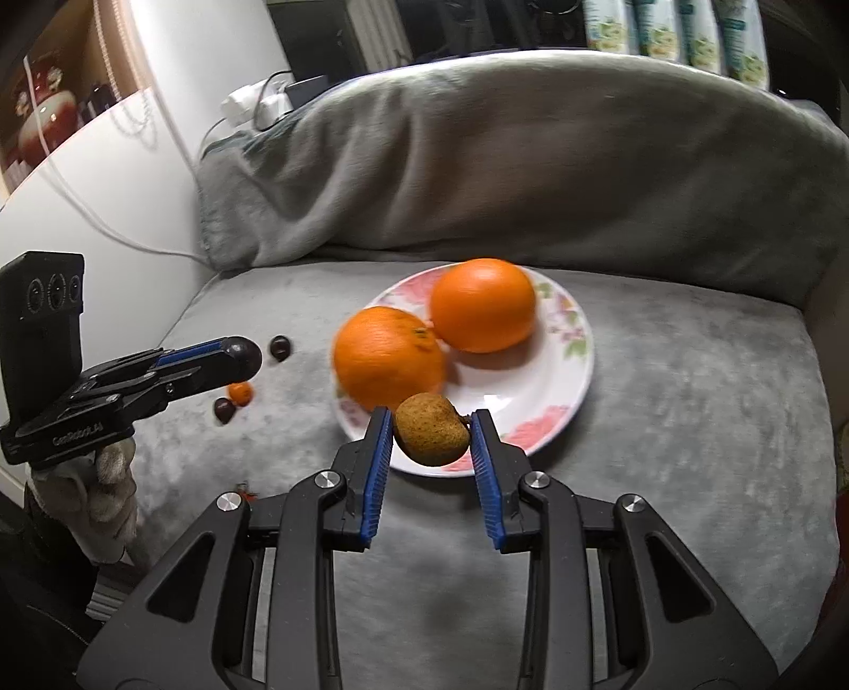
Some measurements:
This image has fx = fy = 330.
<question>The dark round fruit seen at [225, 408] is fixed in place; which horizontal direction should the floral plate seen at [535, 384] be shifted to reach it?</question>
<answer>Left</answer>
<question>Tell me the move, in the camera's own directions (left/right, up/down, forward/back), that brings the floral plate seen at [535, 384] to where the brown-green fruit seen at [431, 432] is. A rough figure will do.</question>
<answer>Left 3 in, down 0 in, back 4 in</answer>
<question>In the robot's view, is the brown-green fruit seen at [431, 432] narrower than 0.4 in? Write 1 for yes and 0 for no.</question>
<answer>0</answer>
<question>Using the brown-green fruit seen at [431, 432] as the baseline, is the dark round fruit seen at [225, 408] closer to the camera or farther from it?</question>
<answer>Farther</answer>
